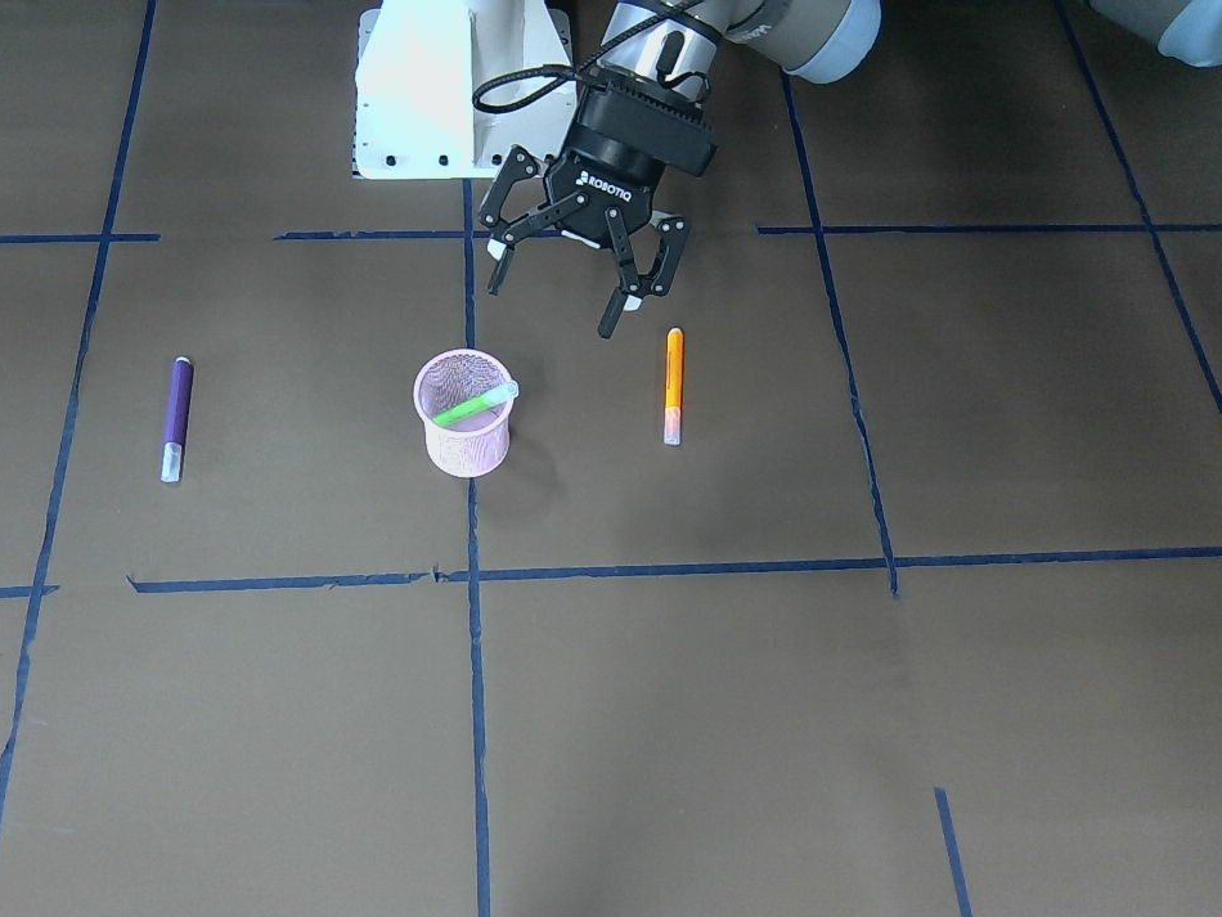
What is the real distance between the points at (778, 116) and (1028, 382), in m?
0.431
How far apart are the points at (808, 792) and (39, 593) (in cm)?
71.0
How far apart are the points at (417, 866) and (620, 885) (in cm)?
16.8
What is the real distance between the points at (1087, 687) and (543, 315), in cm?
63.4
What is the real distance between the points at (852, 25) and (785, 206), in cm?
40.4
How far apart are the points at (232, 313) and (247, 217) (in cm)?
13.0
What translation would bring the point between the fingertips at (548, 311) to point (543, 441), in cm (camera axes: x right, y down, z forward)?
-0.2, 9.2, 21.7
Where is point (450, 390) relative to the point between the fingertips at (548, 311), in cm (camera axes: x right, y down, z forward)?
-9.5, 4.0, 21.7
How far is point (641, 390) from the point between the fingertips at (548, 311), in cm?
26.9
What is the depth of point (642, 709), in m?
0.790
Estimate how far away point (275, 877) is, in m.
0.725
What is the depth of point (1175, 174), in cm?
107.5
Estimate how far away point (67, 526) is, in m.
0.840
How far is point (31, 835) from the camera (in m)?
0.728
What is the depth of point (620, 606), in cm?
82.4
